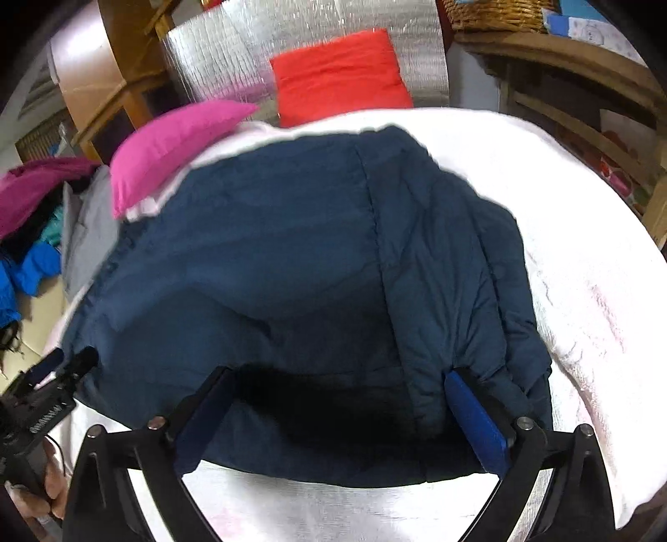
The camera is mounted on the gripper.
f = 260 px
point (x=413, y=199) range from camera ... 16.0 centimeters
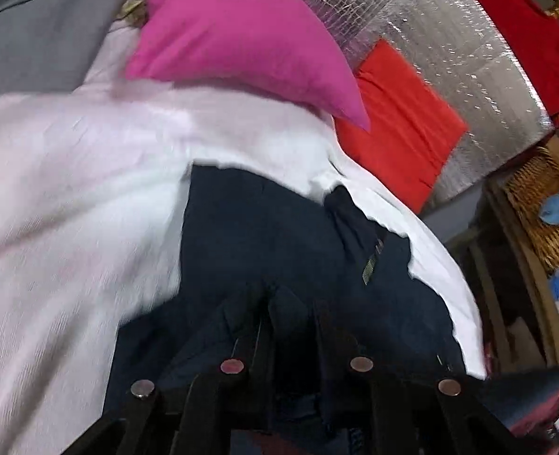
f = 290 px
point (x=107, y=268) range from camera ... 19.7 centimeters
